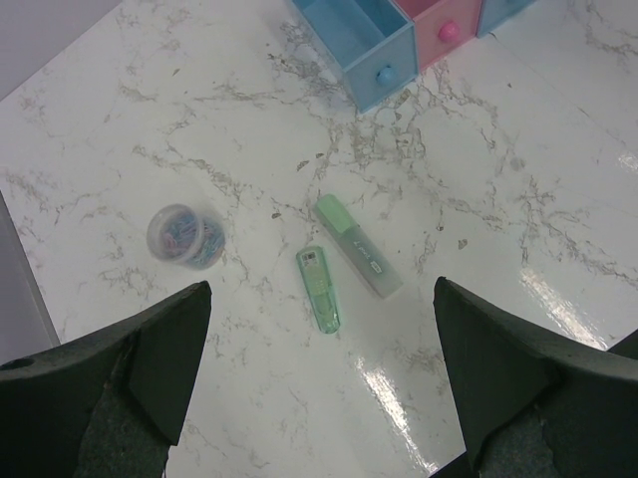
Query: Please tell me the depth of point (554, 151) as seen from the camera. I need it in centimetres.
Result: 36.2 cm
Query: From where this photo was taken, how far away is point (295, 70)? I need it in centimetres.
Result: 45.4 cm
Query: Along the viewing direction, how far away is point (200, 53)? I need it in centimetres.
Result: 49.5 cm
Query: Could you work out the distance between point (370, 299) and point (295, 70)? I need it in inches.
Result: 11.0 in
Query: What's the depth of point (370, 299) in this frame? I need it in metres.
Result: 0.372 m
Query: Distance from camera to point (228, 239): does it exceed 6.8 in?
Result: Yes
